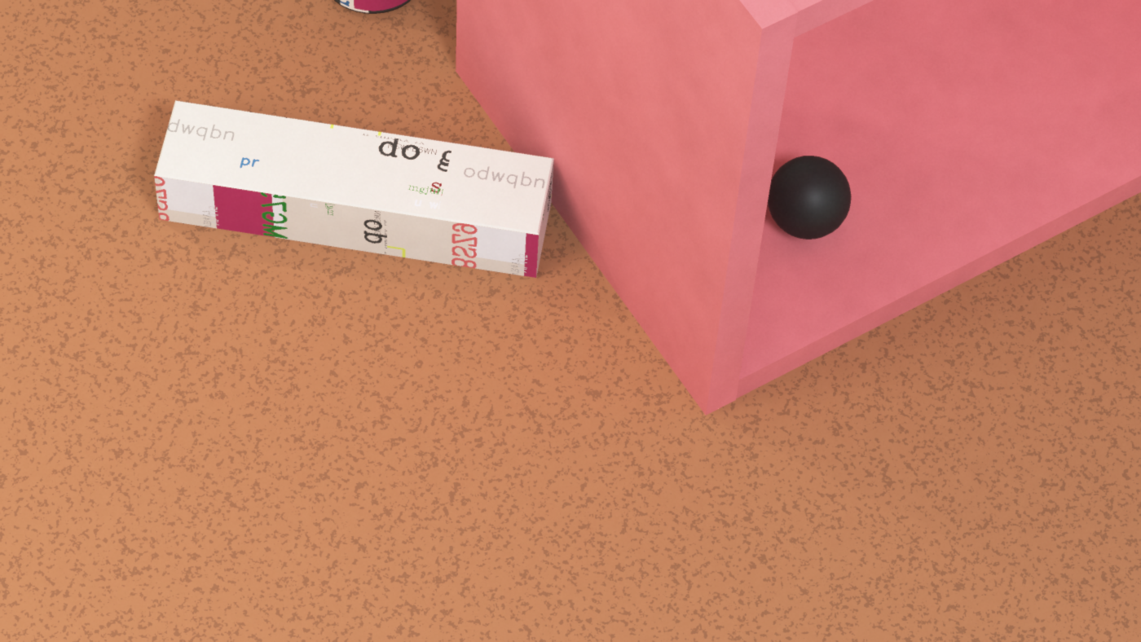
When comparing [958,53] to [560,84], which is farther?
[958,53]

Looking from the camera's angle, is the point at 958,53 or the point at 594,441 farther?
the point at 958,53

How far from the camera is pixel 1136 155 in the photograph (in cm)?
158.5

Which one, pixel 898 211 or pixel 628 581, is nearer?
pixel 628 581

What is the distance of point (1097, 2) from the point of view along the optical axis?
1635 millimetres

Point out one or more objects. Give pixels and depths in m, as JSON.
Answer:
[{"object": "ball", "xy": [809, 197], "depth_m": 1.519}]

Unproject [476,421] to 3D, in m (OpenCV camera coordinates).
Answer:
(-0.044, 0.047, 1.507)

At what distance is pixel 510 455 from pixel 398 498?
5.6cm

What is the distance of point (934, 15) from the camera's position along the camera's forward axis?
1626 millimetres

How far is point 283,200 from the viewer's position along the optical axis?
5.019 feet

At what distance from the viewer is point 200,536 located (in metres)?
1.469

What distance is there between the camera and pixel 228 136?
1.542 m

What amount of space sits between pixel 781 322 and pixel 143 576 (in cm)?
32.0

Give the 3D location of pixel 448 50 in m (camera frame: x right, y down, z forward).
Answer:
(-0.061, -0.136, 1.623)

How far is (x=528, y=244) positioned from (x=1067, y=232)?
0.875ft

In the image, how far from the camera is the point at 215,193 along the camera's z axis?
1534 millimetres

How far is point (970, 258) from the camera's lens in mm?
1548
